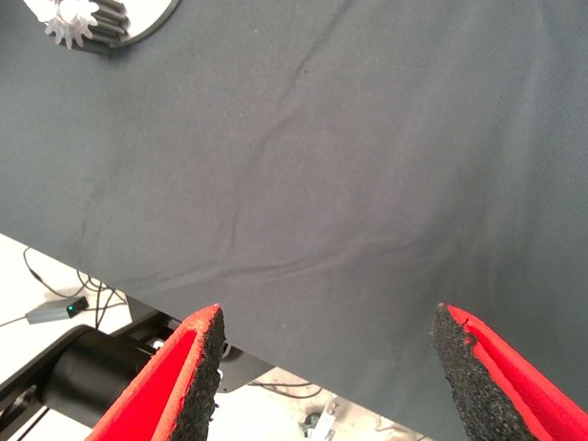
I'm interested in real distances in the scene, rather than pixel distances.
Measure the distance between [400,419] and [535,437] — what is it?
0.828 feet

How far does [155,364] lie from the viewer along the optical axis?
73 millimetres

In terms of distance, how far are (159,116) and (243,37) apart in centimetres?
7.9

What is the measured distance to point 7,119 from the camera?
284 mm

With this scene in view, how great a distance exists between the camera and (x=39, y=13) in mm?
251

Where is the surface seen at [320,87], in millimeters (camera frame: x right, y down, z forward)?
(16, -83, 233)

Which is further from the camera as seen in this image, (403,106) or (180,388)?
(403,106)

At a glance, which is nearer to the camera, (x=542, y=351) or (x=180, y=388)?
(x=180, y=388)

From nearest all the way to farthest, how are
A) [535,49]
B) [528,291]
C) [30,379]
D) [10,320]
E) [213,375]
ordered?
[213,375]
[535,49]
[528,291]
[30,379]
[10,320]

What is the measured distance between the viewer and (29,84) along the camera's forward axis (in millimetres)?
273

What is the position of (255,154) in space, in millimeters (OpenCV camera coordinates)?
(-26, -45, 251)

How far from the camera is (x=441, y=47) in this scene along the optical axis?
0.700ft

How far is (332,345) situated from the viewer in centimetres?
27.6

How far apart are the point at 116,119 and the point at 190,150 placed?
0.195 feet

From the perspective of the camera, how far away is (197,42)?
24.0 centimetres

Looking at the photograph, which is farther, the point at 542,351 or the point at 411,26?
the point at 542,351

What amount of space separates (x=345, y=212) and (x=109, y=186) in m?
0.18

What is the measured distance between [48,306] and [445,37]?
1.77 metres

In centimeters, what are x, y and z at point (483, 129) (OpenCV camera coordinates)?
(11.4, -5.5, 22.0)

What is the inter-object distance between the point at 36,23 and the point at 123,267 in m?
0.18

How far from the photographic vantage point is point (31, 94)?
0.28 meters

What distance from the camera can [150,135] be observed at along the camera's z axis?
0.26m

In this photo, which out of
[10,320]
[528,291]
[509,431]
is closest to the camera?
[509,431]
